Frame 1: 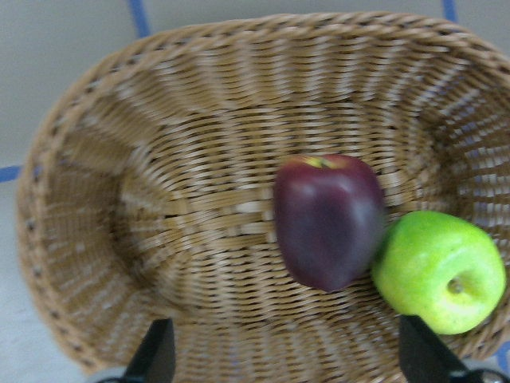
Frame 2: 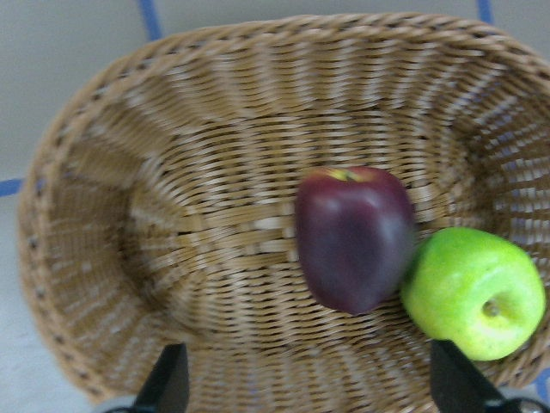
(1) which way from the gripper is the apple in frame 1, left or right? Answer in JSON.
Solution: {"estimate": "right"}
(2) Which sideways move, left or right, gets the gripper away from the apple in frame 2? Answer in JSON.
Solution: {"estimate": "left"}
